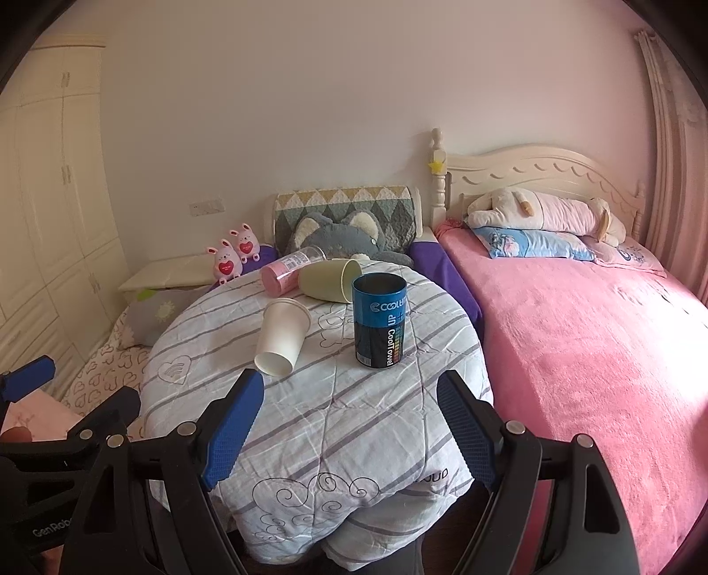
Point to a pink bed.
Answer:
(598, 354)

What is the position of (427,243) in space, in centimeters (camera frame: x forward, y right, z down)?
(115.2, 35.1, -26.6)

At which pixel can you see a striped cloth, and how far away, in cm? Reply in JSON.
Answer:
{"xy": [336, 412], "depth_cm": 29.5}

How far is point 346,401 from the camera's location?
30.7 centimetres

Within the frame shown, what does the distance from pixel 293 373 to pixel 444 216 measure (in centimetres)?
124.6

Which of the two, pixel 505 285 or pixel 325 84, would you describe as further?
pixel 325 84

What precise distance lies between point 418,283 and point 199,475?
0.527 meters

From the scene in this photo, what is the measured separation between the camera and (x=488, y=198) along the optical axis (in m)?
1.163

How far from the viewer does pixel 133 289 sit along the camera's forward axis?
132.8 centimetres

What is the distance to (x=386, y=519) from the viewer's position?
23.6 cm

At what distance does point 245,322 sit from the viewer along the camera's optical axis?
0.464m

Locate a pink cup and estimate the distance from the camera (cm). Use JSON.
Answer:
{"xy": [283, 274], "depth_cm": 51.7}

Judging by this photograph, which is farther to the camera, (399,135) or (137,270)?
(137,270)

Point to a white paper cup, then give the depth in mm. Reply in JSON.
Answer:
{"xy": [281, 336], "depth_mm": 348}

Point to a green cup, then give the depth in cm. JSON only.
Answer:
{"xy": [330, 280], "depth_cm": 46.8}

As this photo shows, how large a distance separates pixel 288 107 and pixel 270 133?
0.583 ft

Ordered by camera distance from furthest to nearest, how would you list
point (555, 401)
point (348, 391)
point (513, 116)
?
point (513, 116) > point (555, 401) > point (348, 391)

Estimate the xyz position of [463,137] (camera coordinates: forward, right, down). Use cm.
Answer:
(112.8, 59.8, -85.7)

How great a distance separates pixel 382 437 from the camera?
258mm

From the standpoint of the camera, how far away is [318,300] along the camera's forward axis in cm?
51.7

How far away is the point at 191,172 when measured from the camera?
133.9cm

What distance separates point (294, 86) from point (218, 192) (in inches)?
29.59

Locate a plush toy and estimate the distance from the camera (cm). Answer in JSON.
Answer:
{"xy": [544, 215], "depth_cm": 102.9}
